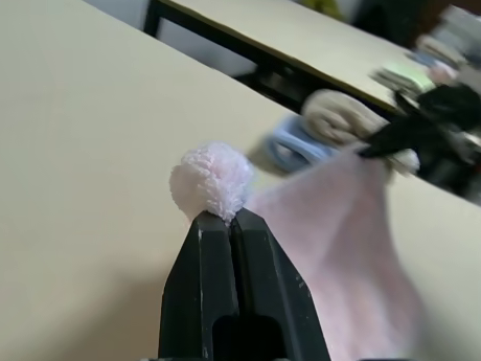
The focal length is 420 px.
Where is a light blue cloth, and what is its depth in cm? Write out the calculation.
Location: (292, 149)
Opposite edges: (280, 168), (309, 136)
Size in the image = sqrt((309 - 280)**2 + (168 - 136)**2) = 43 px
Real size ~ 6.0 cm
Depth = focal length * real size / size in the image = 420 * 6.0 / 43 = 58.6 cm
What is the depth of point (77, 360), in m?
0.279
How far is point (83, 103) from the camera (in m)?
0.591
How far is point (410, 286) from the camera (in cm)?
42.6
